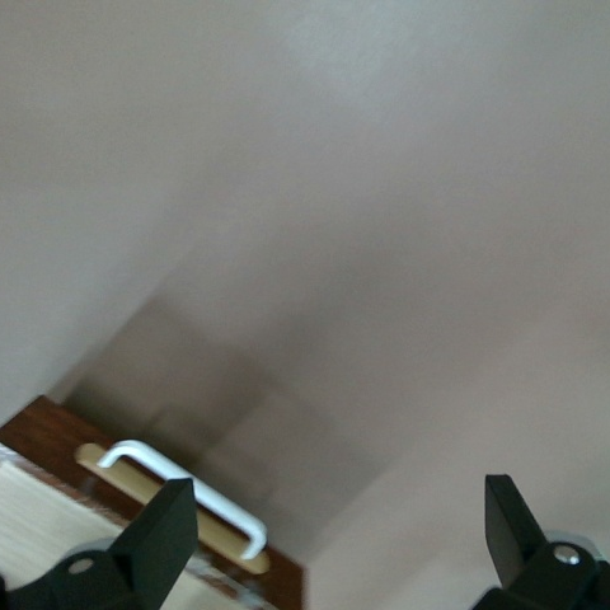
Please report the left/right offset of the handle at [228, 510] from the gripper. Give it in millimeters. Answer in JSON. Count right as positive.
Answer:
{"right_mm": -121}
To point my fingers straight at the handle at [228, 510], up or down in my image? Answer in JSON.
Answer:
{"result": "down"}
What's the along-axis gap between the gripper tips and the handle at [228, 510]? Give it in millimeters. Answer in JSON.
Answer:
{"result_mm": 272}
